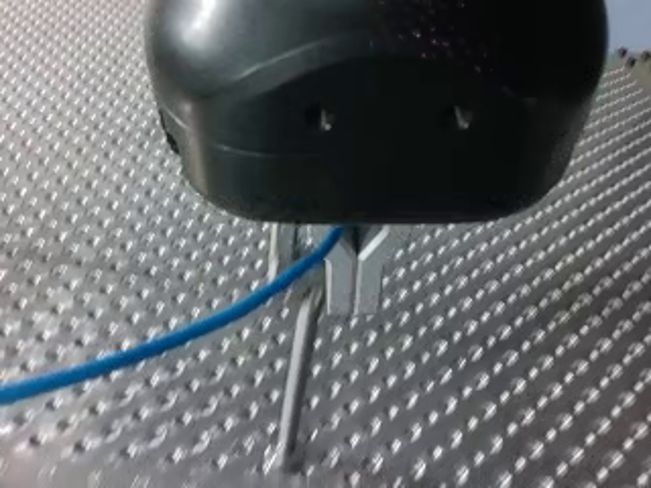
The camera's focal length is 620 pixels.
Q: What depth does the camera see the surface at (9, 114) at?
Options: 47.9 cm | 31.7 cm | 109.3 cm | 72.3 cm
A: 47.9 cm
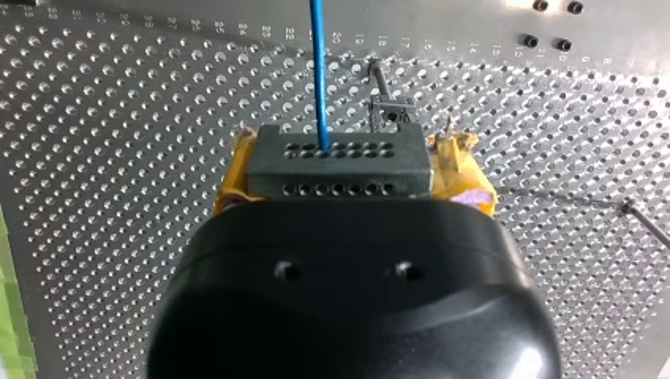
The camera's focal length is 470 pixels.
Q: What depth does the camera see the surface at (291, 59) at?
Options: 23.1 cm | 41.9 cm
A: 41.9 cm
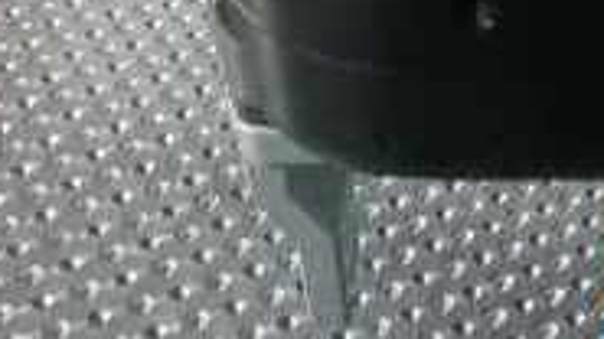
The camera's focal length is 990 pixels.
Q: What depth does the camera see the surface at (210, 285) at?
Options: 15.8 cm | 56.3 cm | 36.9 cm | 24.2 cm
A: 36.9 cm
